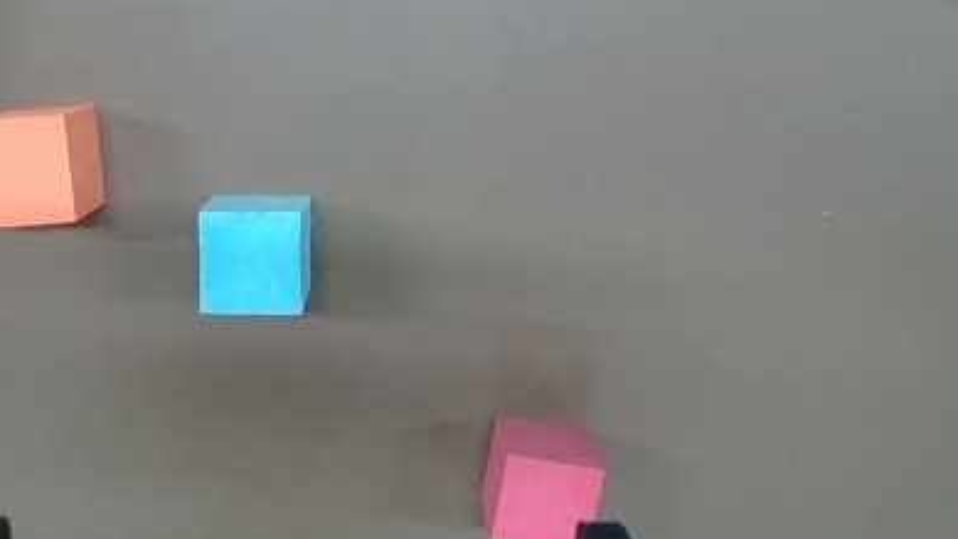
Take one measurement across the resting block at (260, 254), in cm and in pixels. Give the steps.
Actual size ~ 6.1 cm
Opposite edges: (200, 254), (309, 254)
Size in pixels = 309 - 200 = 109 px
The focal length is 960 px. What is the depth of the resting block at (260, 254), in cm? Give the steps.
Distance from the camera = focal length * actual size / size in pixels = 960 * 6.1 / 109 = 53.7 cm
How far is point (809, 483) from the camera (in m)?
0.619
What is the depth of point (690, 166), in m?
0.587
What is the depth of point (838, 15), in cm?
57.0
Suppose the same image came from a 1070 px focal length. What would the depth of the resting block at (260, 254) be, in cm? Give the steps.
Distance from the camera = focal length * actual size / size in pixels = 1070 * 6.1 / 109 = 59.9 cm
